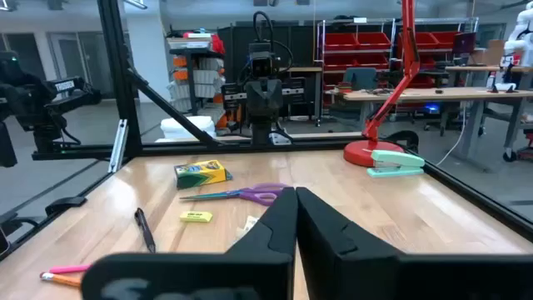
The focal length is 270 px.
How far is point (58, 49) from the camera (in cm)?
490.5
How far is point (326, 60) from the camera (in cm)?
432.0
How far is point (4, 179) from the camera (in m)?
2.684
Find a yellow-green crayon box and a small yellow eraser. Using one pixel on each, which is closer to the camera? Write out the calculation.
Yellow-green crayon box: at (201, 173), depth ≈ 56.1 cm
Small yellow eraser: at (202, 217), depth ≈ 44.2 cm
Comparison: 44.2 < 56.1
Closer: small yellow eraser
